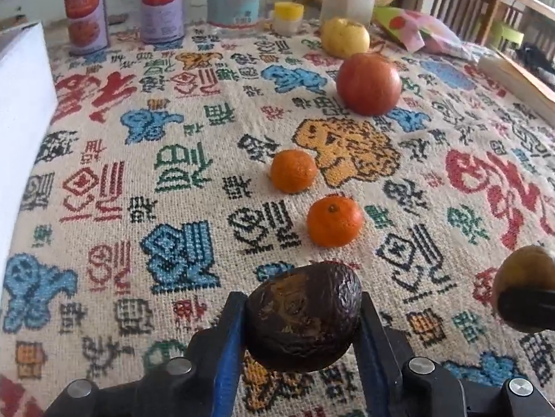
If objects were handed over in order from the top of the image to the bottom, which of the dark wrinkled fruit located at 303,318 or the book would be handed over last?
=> the dark wrinkled fruit
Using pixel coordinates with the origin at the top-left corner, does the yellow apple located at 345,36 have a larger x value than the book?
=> no
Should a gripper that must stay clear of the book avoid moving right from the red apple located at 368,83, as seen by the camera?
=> yes
